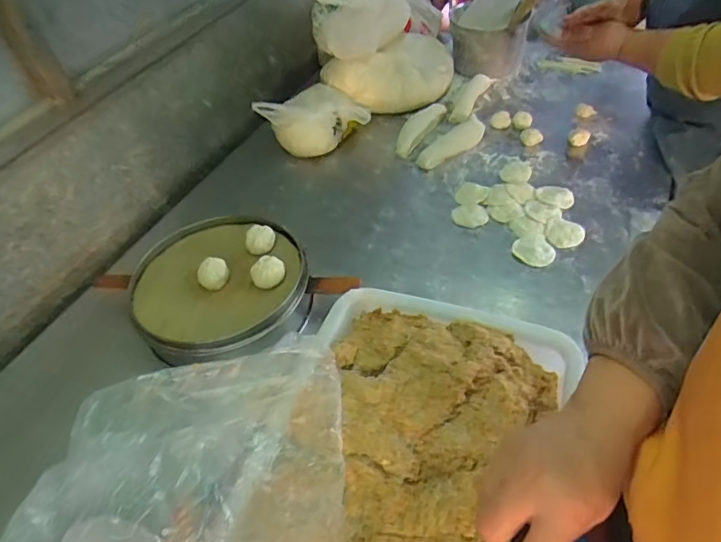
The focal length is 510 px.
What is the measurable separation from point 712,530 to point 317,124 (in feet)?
2.98

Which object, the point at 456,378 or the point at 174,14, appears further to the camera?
the point at 174,14

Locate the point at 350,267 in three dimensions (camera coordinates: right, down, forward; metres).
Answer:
(-0.015, -0.005, 0.793)

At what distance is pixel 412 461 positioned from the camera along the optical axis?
47.1cm

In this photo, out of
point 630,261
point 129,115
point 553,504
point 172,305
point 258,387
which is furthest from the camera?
point 129,115

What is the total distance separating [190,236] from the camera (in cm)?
75.1

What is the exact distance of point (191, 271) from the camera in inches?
28.40

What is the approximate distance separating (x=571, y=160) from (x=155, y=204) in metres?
0.76

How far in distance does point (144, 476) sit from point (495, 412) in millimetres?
306

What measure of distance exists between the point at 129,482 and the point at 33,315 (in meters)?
0.52

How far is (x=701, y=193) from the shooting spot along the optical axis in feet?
1.16

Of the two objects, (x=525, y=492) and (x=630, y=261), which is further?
(x=630, y=261)

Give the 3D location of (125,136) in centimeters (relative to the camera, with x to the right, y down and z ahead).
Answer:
(-38.5, -22.1, 88.0)

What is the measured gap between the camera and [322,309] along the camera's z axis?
731mm

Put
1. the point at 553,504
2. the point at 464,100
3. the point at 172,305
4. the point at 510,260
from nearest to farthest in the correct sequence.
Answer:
1. the point at 553,504
2. the point at 172,305
3. the point at 510,260
4. the point at 464,100

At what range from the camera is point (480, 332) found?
0.55 meters

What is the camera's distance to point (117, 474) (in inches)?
15.81

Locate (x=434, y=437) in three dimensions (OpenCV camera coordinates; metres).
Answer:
(0.071, 0.158, 0.481)

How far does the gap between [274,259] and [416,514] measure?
395 millimetres

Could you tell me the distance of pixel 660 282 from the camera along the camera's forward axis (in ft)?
1.12

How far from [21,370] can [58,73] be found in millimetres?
423

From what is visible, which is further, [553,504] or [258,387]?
[258,387]

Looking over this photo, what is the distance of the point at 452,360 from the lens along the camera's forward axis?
1.710 feet
